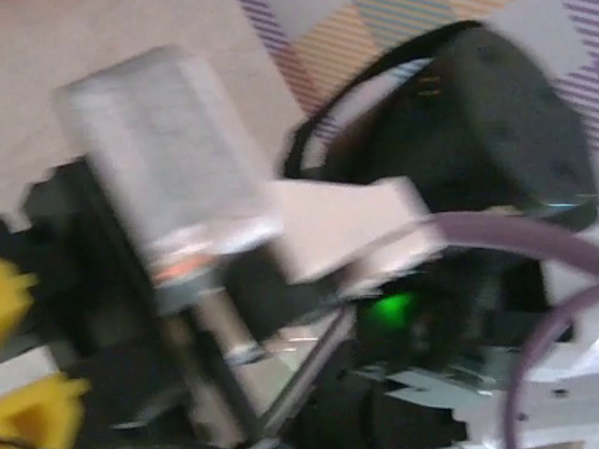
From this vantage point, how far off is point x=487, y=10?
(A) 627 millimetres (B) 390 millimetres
A
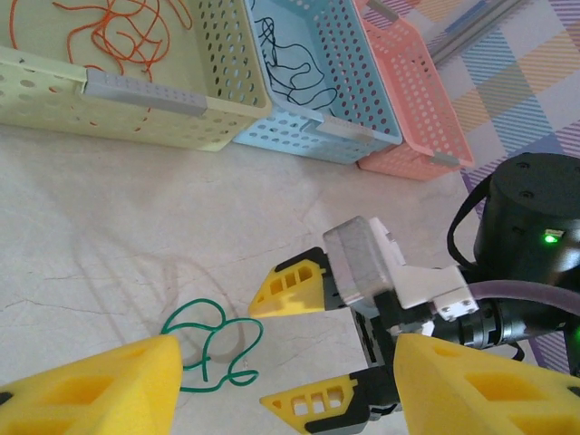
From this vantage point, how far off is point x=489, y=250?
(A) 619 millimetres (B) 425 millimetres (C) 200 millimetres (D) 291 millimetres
C
